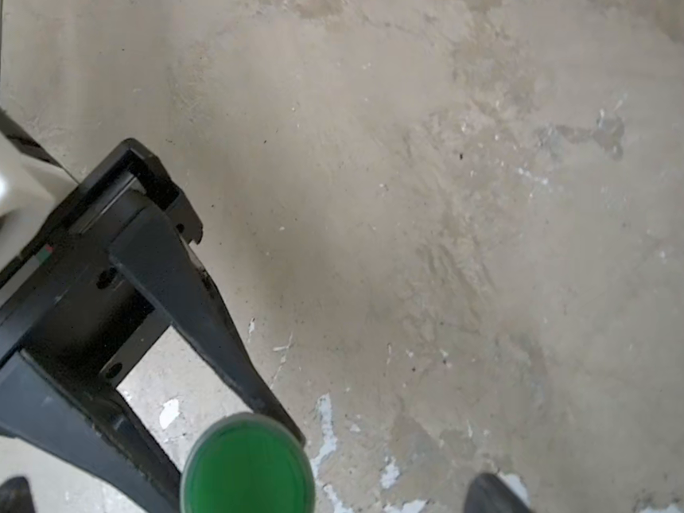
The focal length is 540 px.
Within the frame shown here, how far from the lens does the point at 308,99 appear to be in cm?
42.2

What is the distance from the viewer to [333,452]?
33.4 cm

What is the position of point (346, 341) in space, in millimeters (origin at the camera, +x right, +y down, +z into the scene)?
(0, 49, 356)

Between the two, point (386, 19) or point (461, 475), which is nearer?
point (461, 475)

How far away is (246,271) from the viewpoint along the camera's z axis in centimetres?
37.2

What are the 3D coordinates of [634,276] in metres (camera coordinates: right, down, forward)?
(0.174, 0.008, 0.369)

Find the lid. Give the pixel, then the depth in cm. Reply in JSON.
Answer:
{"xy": [247, 506], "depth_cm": 13.2}

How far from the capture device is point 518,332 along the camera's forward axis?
357mm

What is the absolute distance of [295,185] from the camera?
39.5 cm

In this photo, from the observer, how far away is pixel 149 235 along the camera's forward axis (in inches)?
6.33

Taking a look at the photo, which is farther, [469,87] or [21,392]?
[469,87]

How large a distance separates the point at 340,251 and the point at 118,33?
0.288m

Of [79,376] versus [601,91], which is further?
[601,91]

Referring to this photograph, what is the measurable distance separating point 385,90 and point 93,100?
0.814 ft

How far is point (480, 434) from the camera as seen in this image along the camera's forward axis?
337 millimetres

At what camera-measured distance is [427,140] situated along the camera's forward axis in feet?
1.331

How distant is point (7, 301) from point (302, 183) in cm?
26.2

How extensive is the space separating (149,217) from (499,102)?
0.322m
